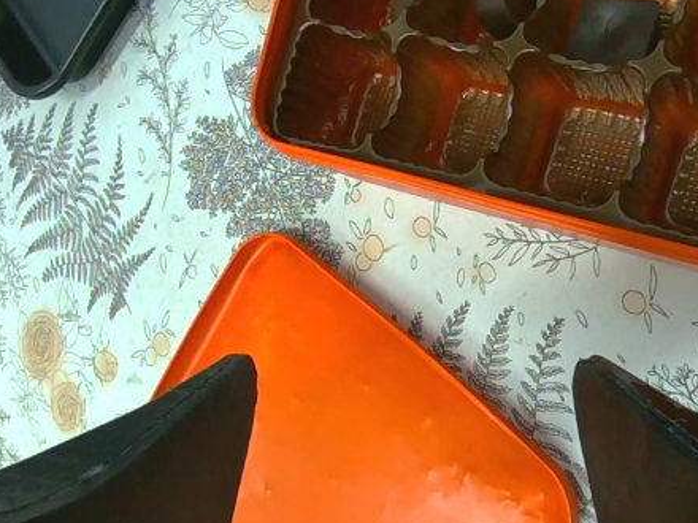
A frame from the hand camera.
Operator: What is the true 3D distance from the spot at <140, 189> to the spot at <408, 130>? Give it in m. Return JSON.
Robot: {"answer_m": 0.177}
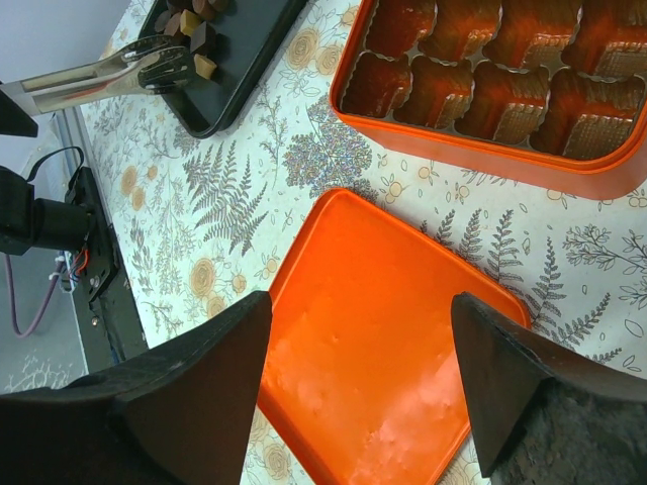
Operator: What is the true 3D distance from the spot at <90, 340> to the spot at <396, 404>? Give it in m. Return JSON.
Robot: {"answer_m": 0.444}
